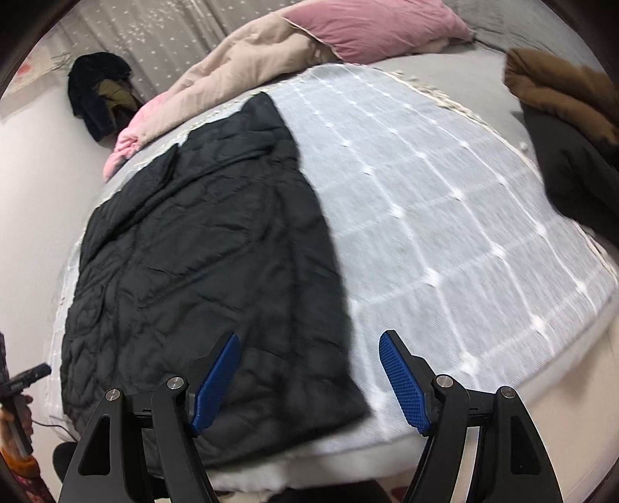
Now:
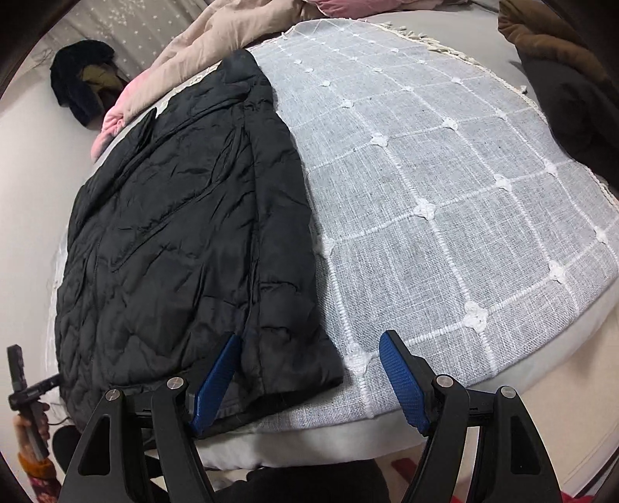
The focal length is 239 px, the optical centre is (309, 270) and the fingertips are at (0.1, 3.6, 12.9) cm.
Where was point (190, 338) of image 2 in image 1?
[235, 381]
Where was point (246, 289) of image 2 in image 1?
[290, 344]
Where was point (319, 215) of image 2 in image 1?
[345, 279]
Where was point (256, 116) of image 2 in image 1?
[285, 175]
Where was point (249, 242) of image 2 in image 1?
[293, 306]
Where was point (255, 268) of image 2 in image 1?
[299, 329]
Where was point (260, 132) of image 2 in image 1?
[292, 196]
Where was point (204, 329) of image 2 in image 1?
[249, 375]
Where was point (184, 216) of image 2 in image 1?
[224, 271]
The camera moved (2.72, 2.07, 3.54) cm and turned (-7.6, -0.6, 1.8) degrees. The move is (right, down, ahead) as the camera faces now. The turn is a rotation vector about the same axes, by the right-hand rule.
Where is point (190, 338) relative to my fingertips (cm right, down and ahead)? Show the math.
Match in image 1: (235, 381)
Lens distortion: too large to triangulate
Depth by eye: about 14.9 cm
Right of the camera: about -8.4 cm
Down from the camera: about 4.8 cm
From the fingertips = (right, down, depth) - fingertips = (-8.4, 4.8, 14.9) - (0.1, 3.6, 12.9) = (-8.5, 1.2, 2.0) cm
Between the fingers? no
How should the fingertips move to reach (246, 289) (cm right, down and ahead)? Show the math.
Match in image 1: (290, 344)
Lens distortion: small
Without the rotation = (290, 344) rotated by (7.6, 0.6, -1.8) degrees = (295, 311)
Disparity in x = 295 - 246 = 49 px
Pixels from centre = 295 - 309 = -14 px
Depth = (focal length * move right - pixels from centre * move ahead) / disparity = (239 * 2.72 - (-14) * 3.54) / 49 = (650.08 - (-49.56)) / 49 = 699.64 / 49 = 14.3 cm
Right of the camera = (x - centre x) * depth / focal length = (246 - 309) * 14.3 / 239 = -3.8 cm
Down from the camera = (y - centre y) * depth / focal length = (289 - 270) * 14.3 / 239 = 1.1 cm
From the fingertips = (right, down, depth) - fingertips = (-3.8, 1.1, 14.3) - (0.1, 3.6, 12.9) = (-3.9, -2.5, 1.4) cm
Between the fingers? no
